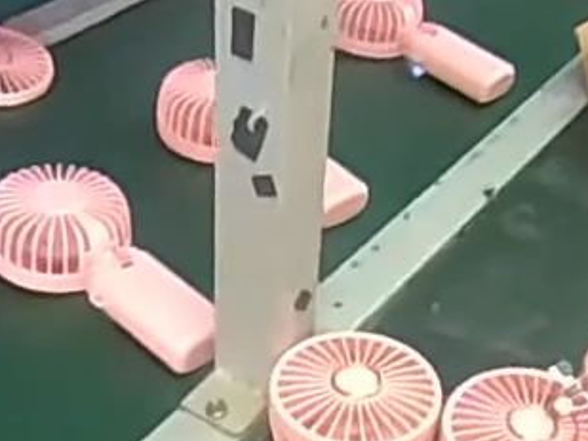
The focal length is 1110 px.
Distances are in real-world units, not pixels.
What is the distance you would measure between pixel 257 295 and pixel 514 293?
212 mm

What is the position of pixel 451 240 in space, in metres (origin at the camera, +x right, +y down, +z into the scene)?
(0.107, 0.014, 0.750)

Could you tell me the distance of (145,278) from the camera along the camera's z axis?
0.67 m

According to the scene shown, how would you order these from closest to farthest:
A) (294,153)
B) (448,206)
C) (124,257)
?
(294,153) < (124,257) < (448,206)

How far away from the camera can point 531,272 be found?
0.73 meters

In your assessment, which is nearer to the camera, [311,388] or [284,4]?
[284,4]

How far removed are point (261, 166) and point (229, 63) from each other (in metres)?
0.05

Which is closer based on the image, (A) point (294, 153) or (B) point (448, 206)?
(A) point (294, 153)

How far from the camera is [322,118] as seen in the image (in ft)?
1.74

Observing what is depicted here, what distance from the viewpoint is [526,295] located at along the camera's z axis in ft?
2.33

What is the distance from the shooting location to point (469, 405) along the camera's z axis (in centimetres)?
55.7

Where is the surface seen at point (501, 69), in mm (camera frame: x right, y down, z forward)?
(174, -127, 935)

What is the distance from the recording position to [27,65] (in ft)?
2.98

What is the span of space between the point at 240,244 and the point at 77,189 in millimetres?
186

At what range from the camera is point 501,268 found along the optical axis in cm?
73.1

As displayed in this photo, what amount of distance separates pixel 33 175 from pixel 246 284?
20.4 cm

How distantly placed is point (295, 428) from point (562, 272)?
266mm

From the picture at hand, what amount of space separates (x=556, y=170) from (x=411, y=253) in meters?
0.16

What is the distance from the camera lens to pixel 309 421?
0.55 m

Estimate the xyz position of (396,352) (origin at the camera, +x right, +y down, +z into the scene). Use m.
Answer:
(0.056, 0.071, 0.594)

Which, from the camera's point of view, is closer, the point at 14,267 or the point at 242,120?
the point at 242,120

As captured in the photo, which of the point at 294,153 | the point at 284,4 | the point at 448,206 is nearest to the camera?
the point at 284,4

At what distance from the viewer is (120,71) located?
90.8cm
